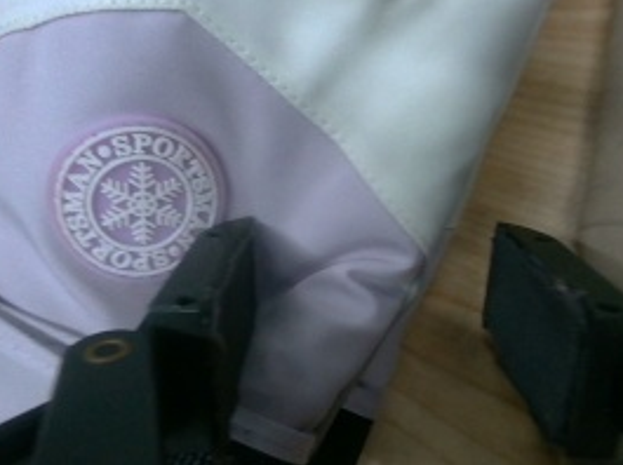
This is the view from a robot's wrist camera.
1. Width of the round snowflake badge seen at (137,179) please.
32 mm
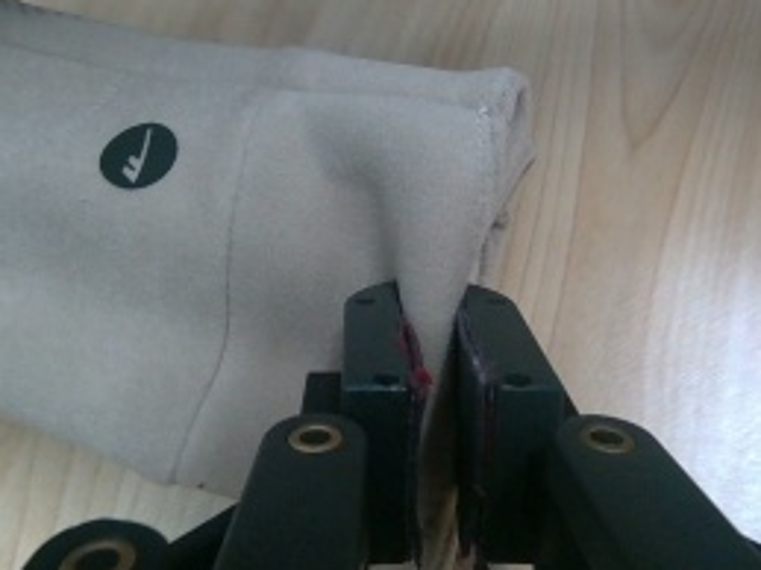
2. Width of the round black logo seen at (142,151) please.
17 mm
